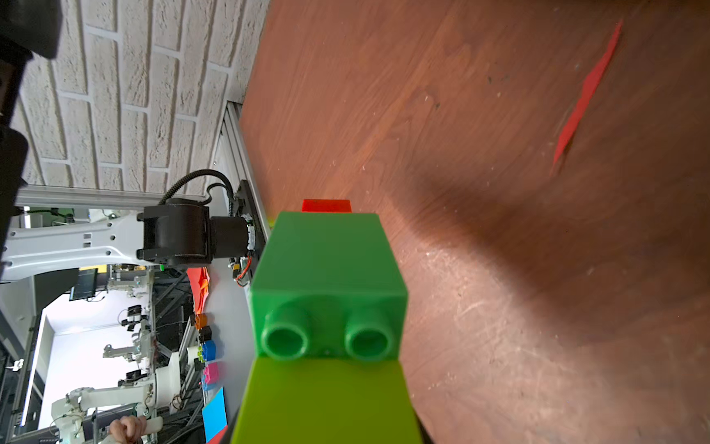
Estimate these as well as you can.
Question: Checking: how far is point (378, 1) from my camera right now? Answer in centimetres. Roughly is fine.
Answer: Point (378, 1) sits about 23 centimetres away.

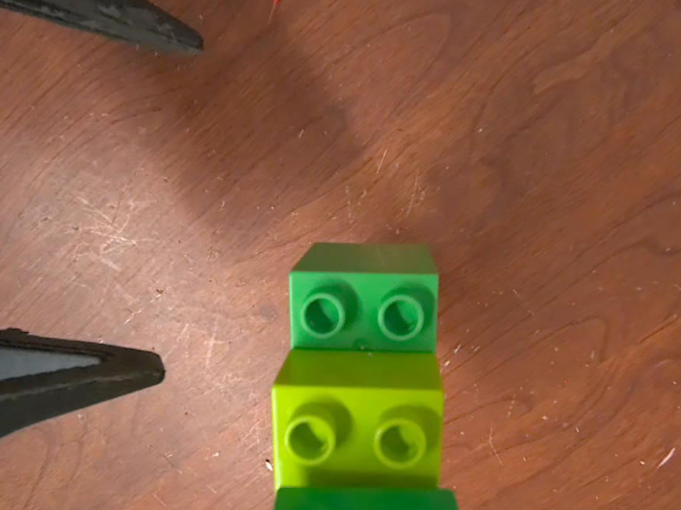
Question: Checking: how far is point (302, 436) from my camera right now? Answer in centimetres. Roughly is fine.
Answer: Point (302, 436) sits about 10 centimetres away.

